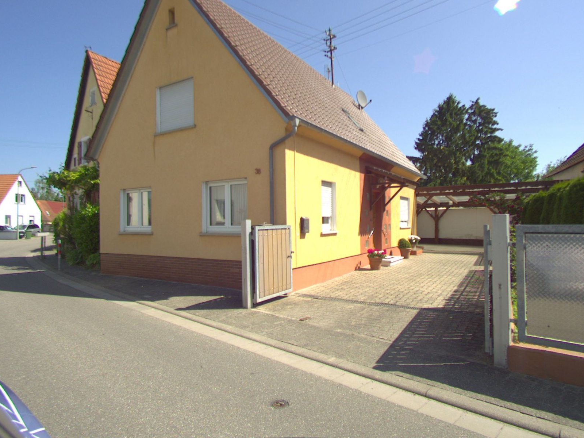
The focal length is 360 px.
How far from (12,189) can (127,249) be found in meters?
51.1

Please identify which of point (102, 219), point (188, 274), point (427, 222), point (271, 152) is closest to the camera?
point (271, 152)

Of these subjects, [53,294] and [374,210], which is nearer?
[53,294]

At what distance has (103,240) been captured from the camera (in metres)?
11.2

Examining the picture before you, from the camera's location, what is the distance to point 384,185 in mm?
11599

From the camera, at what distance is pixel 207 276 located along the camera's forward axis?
8796 millimetres

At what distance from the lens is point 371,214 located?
11.8 meters

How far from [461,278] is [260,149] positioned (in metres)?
6.21

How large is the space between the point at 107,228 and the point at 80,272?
9.72ft

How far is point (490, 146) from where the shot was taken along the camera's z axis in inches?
1763

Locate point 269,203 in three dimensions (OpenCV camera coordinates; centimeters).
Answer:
(-46, -33, 781)

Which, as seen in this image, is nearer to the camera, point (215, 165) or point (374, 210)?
point (215, 165)

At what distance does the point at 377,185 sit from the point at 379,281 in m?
3.60

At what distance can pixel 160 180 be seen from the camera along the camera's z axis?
9.80 meters

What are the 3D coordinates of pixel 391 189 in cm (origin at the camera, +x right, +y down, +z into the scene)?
(351, -100, 1281)

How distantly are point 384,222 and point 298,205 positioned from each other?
19.6ft

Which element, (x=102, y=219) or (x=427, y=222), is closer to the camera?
(x=102, y=219)

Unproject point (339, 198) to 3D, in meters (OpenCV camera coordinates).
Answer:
(1.29, -0.53, 9.80)

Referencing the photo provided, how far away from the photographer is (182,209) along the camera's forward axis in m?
9.32

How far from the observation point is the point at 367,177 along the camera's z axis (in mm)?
11602

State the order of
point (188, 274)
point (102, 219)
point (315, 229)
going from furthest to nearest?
point (102, 219), point (188, 274), point (315, 229)

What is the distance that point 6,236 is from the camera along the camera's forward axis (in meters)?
42.4

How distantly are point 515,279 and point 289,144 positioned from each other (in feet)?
16.9
